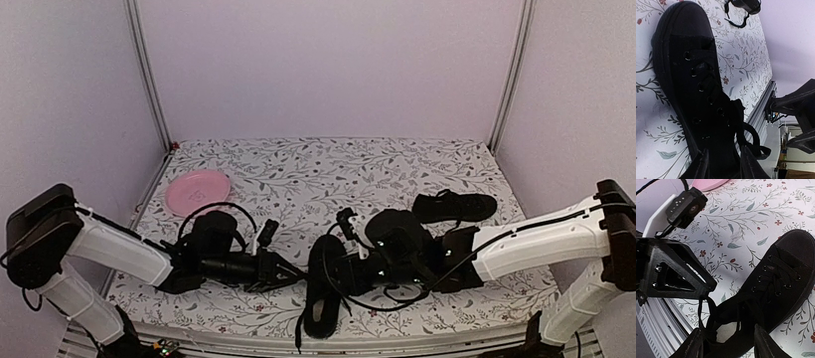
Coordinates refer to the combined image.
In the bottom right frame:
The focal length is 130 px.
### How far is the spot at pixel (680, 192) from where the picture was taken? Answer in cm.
Roughly 54.0 cm.

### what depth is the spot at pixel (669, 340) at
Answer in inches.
About 9.9 in.

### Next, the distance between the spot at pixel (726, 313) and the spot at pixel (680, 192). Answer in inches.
25.0 in

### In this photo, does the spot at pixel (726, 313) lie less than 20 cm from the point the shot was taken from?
Yep.

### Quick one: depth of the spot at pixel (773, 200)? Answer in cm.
I'd estimate 24.9 cm.

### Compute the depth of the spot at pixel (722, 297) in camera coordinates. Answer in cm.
Approximately 23.0 cm.

